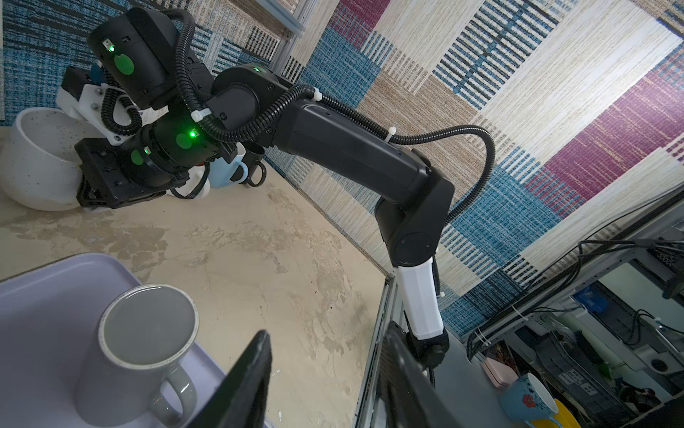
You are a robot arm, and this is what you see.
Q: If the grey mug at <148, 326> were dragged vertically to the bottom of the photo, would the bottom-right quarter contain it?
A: No
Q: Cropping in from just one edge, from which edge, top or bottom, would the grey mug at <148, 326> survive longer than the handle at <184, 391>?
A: Bottom
